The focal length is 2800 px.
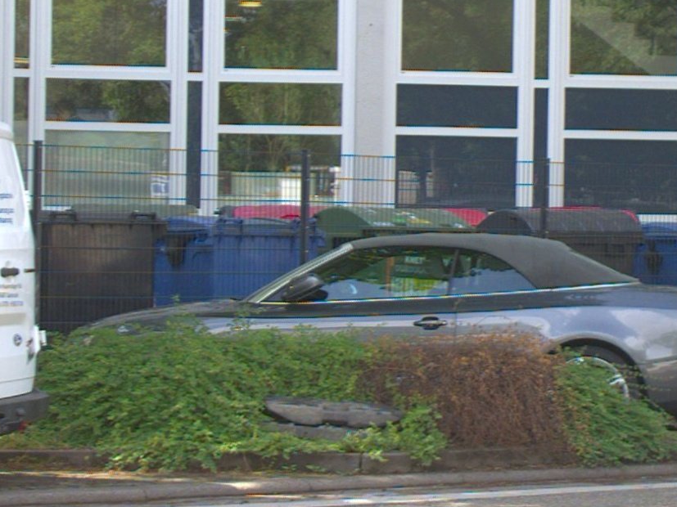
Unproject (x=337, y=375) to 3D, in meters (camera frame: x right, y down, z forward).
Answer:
(-0.01, 0.71, 16.50)

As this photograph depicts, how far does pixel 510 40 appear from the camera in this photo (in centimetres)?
3411

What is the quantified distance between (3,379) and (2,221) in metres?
0.80

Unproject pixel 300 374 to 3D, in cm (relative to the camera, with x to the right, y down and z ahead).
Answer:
(-23, 71, 1640)

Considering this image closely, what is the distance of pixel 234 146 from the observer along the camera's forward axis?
2934cm

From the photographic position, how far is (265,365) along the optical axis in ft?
53.2

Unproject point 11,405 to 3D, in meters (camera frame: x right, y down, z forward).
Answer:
(-1.63, 0.75, 13.97)

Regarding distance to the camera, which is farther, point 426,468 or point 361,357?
point 361,357

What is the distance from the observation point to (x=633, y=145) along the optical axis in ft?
97.7

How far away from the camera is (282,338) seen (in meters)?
16.4

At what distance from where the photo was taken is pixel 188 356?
16068 millimetres

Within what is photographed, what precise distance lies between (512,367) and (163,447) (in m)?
2.21

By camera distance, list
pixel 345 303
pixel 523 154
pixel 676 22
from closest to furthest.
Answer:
pixel 345 303 → pixel 523 154 → pixel 676 22

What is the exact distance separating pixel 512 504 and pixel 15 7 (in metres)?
21.3

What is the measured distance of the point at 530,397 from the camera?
16.3m

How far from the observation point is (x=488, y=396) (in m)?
16.2

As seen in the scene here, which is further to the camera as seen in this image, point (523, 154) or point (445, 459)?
point (523, 154)

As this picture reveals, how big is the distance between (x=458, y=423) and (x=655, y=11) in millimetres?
16864

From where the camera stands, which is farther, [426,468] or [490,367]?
[490,367]

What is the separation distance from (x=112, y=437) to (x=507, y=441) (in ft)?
7.26

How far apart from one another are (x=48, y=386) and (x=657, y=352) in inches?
188

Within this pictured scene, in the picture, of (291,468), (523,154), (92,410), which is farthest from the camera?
(523,154)

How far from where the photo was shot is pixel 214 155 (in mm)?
29344
